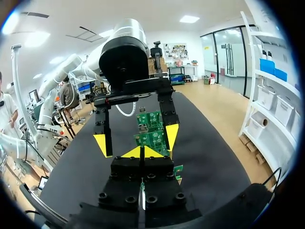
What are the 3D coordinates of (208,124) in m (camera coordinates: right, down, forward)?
(0.263, 0.057, 0.371)

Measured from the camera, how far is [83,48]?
345.4 centimetres

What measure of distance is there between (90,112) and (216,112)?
3.352m

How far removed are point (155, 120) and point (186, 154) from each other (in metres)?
0.152

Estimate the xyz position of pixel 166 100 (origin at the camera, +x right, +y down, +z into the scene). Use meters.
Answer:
(0.031, -0.018, 0.155)

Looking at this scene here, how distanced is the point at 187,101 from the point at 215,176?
49.8cm

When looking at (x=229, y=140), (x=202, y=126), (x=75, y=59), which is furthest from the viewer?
(x=229, y=140)

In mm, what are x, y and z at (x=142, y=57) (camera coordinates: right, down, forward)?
(-5, -70, 117)

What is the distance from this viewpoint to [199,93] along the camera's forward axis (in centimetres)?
269.3

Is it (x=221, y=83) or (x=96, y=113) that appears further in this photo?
(x=221, y=83)

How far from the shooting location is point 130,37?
0.357 feet

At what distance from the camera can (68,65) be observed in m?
0.433

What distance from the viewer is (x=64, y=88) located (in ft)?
5.512

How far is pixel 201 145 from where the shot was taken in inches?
11.34

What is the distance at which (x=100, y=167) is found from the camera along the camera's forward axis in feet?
0.885

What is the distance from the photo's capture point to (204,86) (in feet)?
10.625

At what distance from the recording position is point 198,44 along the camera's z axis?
3.476 metres

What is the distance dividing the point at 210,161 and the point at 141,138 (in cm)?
22.1

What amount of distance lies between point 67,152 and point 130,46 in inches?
20.03

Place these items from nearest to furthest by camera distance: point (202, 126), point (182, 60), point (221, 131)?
point (202, 126) → point (221, 131) → point (182, 60)

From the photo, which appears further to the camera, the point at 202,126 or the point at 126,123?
the point at 126,123

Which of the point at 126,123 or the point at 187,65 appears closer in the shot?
the point at 126,123
